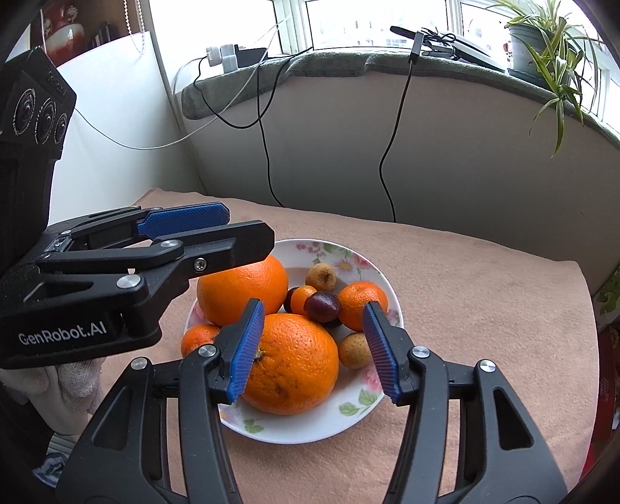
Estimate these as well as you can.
deeper object, the surface at x=237, y=295 vs the surface at x=374, y=244 ... the surface at x=374, y=244
camera depth of the surface at x=414, y=368 ... 6.8 cm
the surface at x=479, y=135 camera range ... 26.1 cm
est. distance the surface at x=237, y=295 to the surface at x=479, y=135 ... 37.3 cm
camera range to the surface at x=199, y=121 ... 45.0 cm
